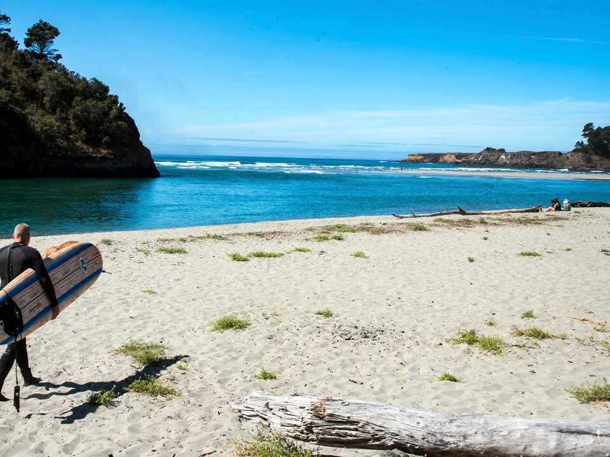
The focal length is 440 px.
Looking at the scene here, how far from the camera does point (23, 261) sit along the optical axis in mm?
4771

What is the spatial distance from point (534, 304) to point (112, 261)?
10.6 metres

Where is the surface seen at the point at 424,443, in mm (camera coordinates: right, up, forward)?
(992, -1799, 3713)

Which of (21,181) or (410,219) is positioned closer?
(410,219)

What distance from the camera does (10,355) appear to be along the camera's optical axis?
4824 mm

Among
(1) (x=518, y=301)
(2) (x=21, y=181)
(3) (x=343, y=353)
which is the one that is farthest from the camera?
(2) (x=21, y=181)

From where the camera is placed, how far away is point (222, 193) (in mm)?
42281

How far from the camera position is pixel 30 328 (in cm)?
483

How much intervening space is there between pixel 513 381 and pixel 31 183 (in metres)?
49.7

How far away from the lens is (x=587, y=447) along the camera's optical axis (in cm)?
351

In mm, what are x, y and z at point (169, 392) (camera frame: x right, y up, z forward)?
(-1612, -1949, 5066)

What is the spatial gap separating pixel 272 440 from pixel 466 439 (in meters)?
1.68

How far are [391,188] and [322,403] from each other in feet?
174

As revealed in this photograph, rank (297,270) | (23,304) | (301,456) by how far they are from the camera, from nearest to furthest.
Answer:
(301,456) → (23,304) → (297,270)

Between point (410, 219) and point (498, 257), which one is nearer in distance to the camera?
point (498, 257)

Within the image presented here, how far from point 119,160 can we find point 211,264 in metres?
55.2

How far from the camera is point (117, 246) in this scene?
14395mm

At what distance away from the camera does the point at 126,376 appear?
5505 millimetres

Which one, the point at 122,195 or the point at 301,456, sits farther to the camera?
the point at 122,195

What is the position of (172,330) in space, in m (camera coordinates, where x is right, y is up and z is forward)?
(-2.23, -1.72, 7.19)

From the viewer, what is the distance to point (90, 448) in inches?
159

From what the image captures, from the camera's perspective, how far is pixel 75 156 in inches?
2239

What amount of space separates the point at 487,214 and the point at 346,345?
22.9 meters
